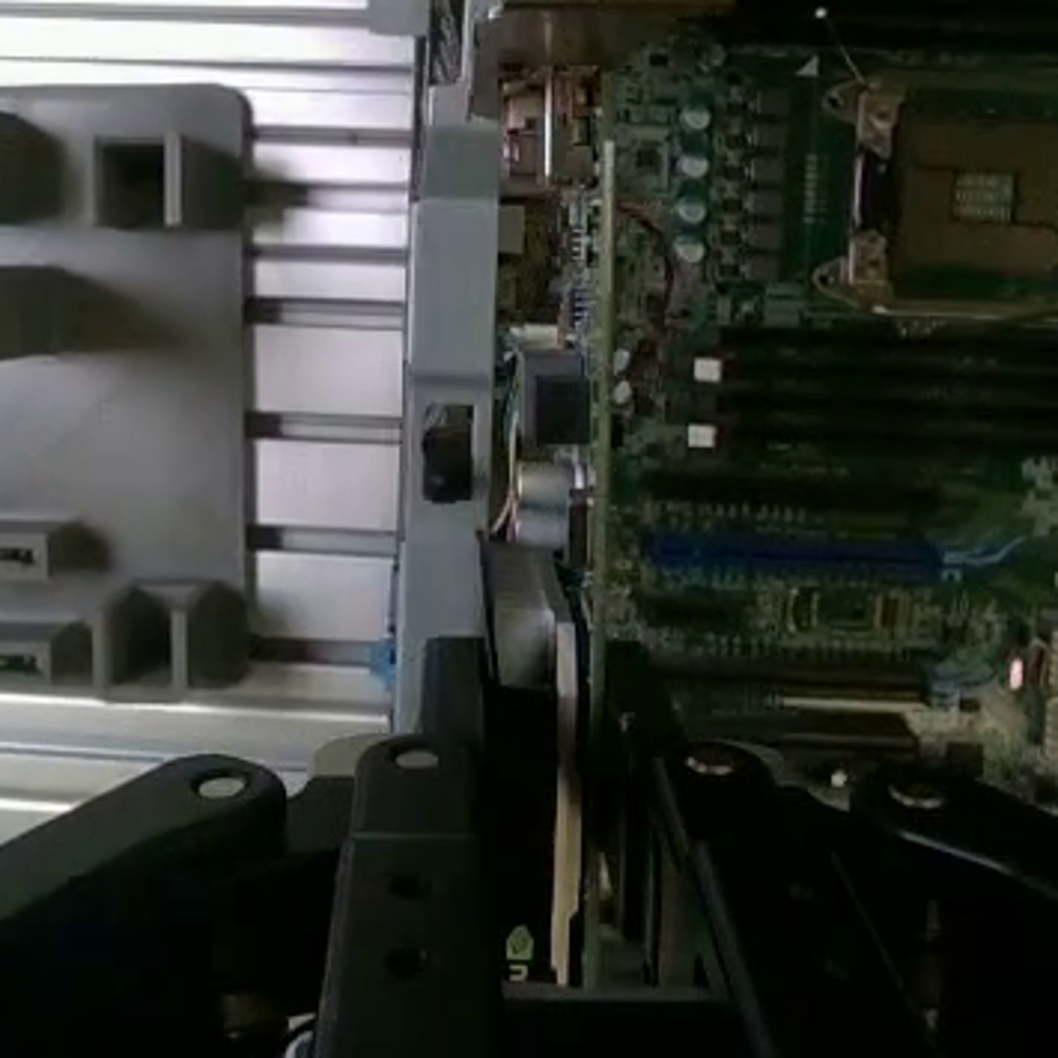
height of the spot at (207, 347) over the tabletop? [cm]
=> about 0.0 cm
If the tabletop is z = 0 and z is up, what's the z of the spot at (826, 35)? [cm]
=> about 2.1 cm
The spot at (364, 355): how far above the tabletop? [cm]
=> about 0.0 cm
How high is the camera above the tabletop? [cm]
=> about 39.8 cm
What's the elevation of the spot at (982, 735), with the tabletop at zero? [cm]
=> about 1.9 cm
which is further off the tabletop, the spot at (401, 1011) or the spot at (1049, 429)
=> the spot at (401, 1011)
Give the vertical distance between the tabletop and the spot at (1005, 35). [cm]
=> about 2.1 cm
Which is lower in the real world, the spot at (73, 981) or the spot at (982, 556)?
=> the spot at (982, 556)
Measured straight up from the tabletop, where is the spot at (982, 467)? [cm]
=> about 1.9 cm
